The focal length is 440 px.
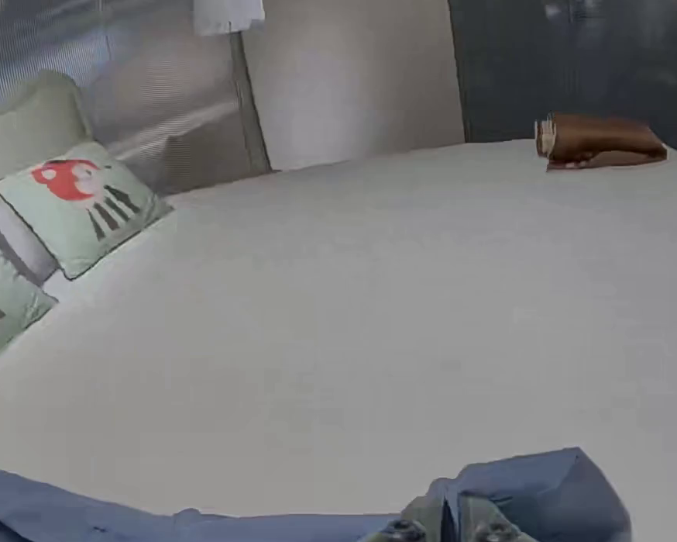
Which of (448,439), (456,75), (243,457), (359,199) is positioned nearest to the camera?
(448,439)

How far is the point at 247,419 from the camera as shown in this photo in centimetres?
39.7

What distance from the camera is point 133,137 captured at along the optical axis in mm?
1971

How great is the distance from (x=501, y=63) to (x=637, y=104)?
91.2 centimetres

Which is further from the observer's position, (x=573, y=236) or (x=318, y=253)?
(x=318, y=253)

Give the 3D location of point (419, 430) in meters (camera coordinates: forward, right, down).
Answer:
(0.326, 0.060, 0.125)

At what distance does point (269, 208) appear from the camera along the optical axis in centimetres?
103.3

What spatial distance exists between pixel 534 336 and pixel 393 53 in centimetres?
259.9

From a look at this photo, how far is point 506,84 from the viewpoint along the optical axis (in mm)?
2448

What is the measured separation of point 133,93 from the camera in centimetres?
196.4

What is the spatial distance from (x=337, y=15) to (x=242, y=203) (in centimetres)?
199.7

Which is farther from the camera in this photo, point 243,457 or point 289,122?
point 289,122

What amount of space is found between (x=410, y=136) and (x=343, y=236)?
222.8 centimetres

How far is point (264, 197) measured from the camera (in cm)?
116.6

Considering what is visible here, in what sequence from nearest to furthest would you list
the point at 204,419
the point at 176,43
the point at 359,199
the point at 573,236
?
the point at 204,419, the point at 573,236, the point at 359,199, the point at 176,43

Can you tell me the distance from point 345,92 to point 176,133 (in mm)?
1104

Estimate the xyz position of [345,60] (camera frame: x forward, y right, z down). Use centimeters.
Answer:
(266.1, -1.4, -133.7)

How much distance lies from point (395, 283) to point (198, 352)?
0.260m

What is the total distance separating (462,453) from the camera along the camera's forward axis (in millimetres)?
293

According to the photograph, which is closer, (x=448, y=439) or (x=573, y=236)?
(x=448, y=439)

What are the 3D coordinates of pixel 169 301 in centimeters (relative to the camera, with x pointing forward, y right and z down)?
(70.7, -28.2, 4.4)

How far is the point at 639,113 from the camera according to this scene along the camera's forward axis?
7.327ft

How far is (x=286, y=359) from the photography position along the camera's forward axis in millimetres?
465
